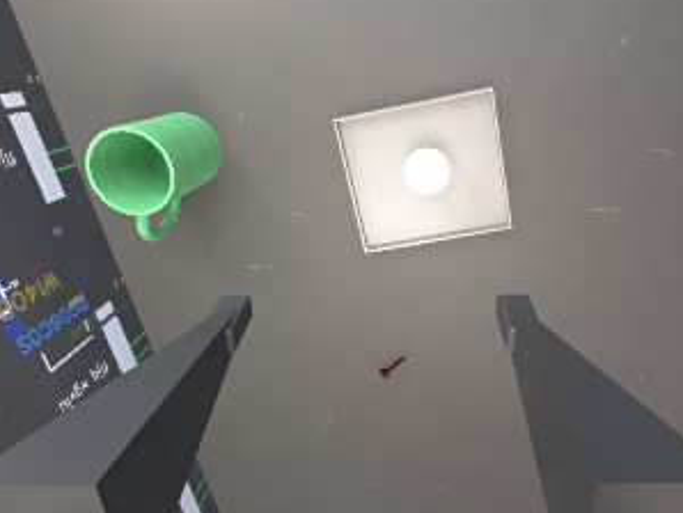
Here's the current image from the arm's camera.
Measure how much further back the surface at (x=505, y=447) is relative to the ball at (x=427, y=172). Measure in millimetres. Looks like 149 mm.
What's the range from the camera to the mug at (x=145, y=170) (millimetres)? Estimated at 504 mm.
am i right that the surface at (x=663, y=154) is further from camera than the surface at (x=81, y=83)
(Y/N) N
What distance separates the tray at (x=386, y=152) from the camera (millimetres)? Approximately 482 mm.
